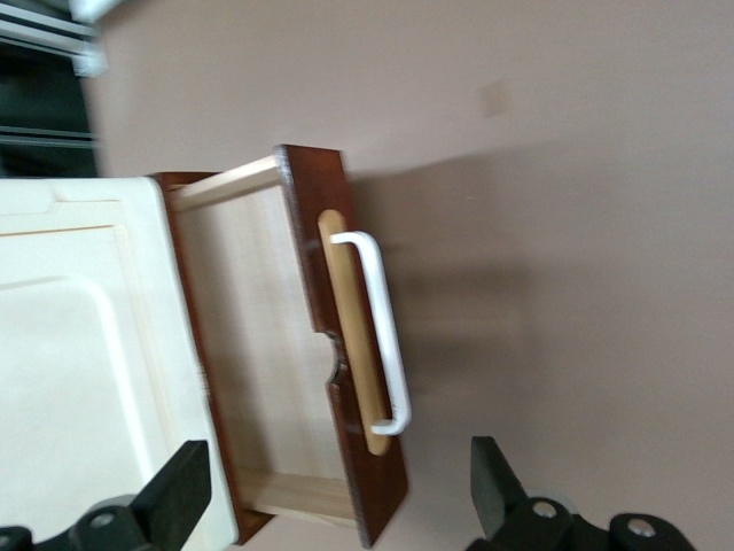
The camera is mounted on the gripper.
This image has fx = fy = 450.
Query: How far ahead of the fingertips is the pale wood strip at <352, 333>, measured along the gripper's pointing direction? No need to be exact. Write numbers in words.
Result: one hundred fifty-nine millimetres
